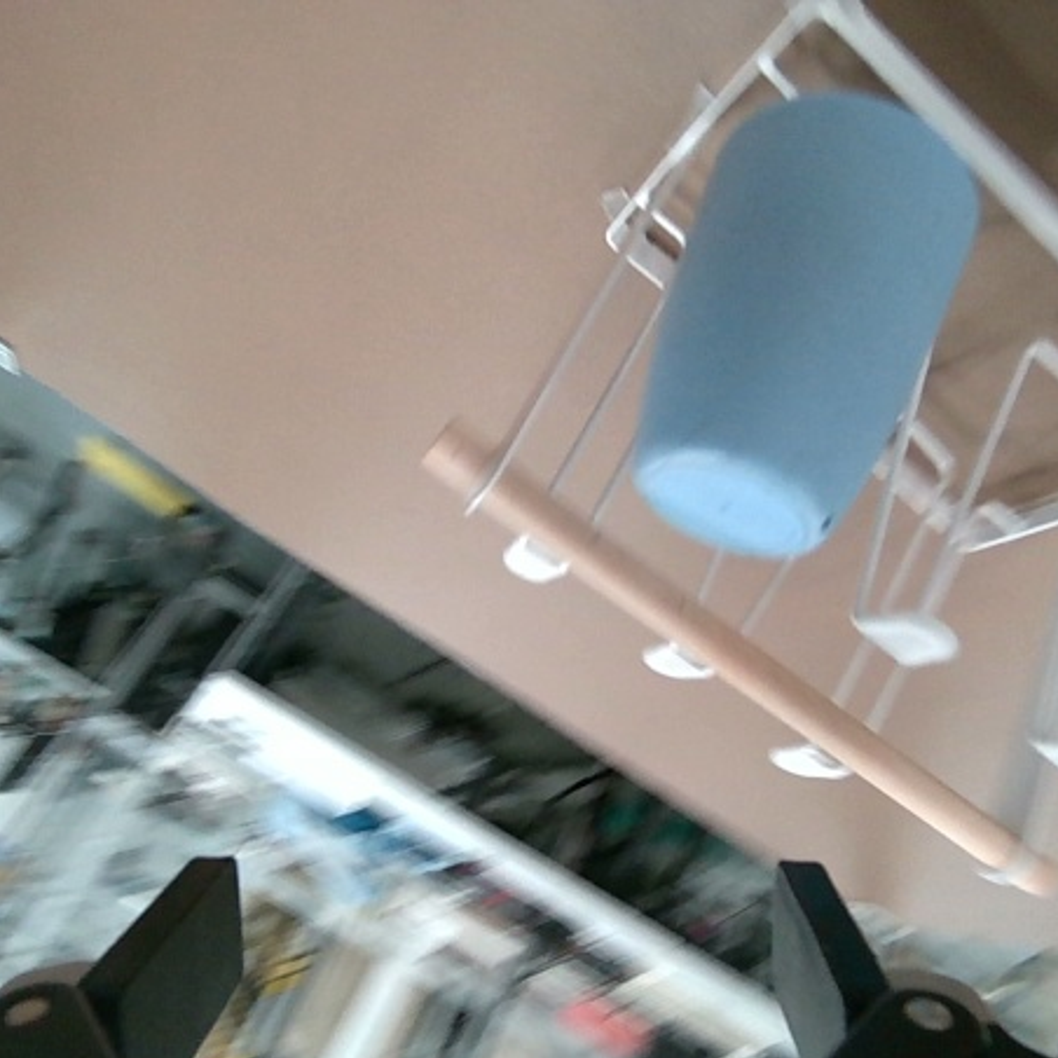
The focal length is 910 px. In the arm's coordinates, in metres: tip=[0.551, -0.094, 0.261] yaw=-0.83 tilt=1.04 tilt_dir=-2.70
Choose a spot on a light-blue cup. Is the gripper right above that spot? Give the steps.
Light-blue cup: at (804, 326)
Where the gripper would land: (722, 473)
Gap right in the picture ≈ 0.003 m
Gap up in the picture ≈ 0.017 m
Picture right, in the arm's axes = (cos(yaw), sin(yaw)) = (cos(-0.83), sin(-0.83)) = (0.675, -0.738)
Picture up, in the arm's axes = (-sin(yaw), cos(yaw)) = (0.738, 0.675)
Move = gap right * picture right + gap up * picture up = 0.003 * (0.675, -0.738) + 0.017 * (0.738, 0.675) = (0.015, 0.009) m
Goal = tip + move = (0.551, -0.094) + (0.015, 0.009) = (0.566, -0.085) m
Length of the move = sqrt(0.015^2 + 0.009^2) = 0.017 m
Lined up (within 0.02 m)? 0.017 < 0.02, so yes
